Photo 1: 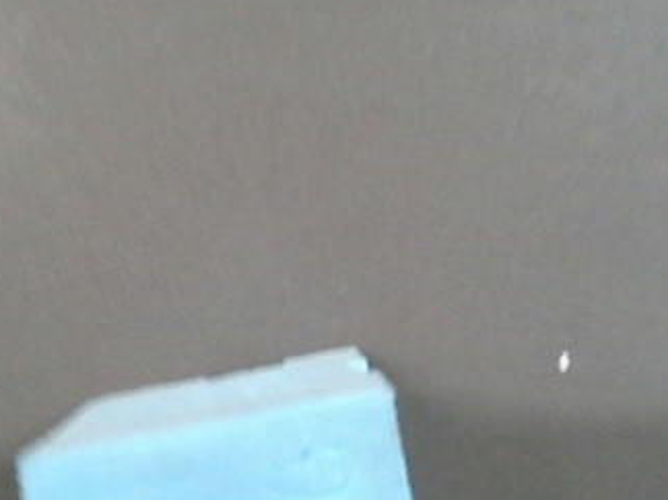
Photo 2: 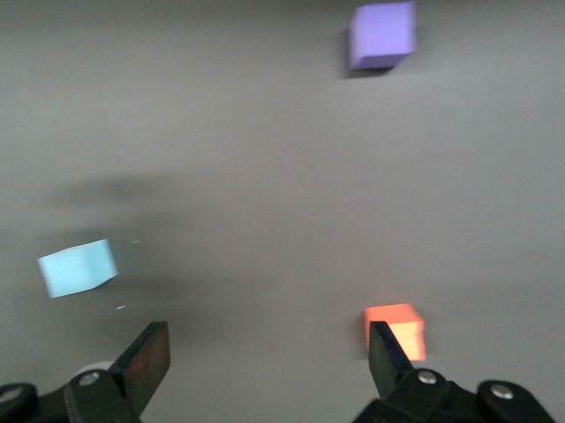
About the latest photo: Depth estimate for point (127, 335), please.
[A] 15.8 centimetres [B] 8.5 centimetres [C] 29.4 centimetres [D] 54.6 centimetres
D

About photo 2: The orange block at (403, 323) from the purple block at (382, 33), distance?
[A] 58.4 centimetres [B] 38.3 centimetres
B

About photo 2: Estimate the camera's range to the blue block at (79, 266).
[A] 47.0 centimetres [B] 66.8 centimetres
A

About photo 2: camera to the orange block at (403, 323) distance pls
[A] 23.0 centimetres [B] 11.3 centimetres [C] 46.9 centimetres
C

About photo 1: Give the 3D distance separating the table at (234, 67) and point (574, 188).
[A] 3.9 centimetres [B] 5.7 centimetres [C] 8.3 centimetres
C

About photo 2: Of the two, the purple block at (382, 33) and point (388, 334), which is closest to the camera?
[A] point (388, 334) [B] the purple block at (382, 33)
A

